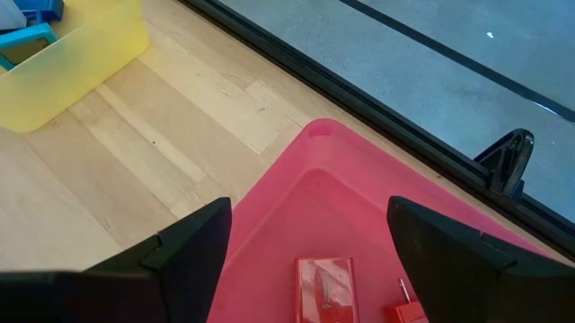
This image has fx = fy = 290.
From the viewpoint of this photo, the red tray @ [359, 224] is 0.260 m away.
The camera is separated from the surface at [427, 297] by 0.083 m.
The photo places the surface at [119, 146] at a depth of 0.289 m.
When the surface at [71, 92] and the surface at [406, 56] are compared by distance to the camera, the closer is the surface at [71, 92].
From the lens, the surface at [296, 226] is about 0.258 m away.
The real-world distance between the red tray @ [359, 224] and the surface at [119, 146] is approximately 0.244 m.
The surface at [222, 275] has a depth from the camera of 0.239 m.
